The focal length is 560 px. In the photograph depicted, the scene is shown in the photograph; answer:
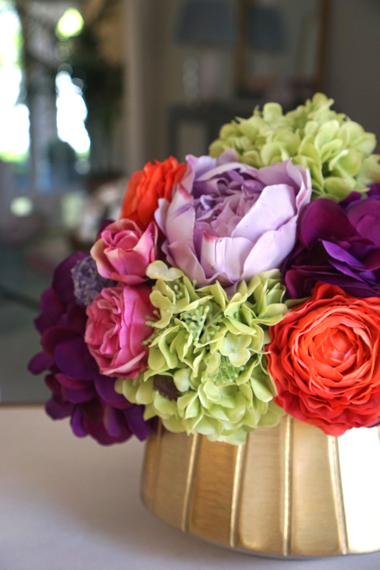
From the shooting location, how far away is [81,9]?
4527 millimetres

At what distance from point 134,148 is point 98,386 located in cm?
405

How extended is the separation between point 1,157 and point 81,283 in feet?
15.5

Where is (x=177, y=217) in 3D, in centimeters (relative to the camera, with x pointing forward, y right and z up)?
(40, -1, 5)

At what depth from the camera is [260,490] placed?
42cm

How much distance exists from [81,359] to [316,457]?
194 mm

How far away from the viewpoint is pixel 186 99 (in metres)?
3.81

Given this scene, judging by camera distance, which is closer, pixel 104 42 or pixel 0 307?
pixel 0 307

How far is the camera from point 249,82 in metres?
3.34

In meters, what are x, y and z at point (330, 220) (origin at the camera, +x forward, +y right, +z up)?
(0.39, 0.10, 0.05)

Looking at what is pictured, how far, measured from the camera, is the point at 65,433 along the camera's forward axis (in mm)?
692

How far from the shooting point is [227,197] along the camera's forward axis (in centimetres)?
42

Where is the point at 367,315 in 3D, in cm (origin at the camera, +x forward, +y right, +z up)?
(37, 12, -2)

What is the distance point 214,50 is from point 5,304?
2088 millimetres

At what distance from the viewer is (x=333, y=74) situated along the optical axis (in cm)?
286

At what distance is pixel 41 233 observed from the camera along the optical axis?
3.80 meters

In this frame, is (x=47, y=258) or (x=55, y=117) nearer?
(x=47, y=258)

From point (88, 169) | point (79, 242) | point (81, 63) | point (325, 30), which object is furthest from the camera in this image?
point (88, 169)

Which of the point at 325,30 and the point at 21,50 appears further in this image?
the point at 21,50

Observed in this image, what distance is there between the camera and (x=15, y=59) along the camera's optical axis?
452cm

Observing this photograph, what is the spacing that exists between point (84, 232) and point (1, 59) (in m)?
2.85

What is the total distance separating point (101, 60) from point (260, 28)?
144 cm

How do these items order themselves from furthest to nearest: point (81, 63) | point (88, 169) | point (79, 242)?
point (88, 169) > point (81, 63) > point (79, 242)
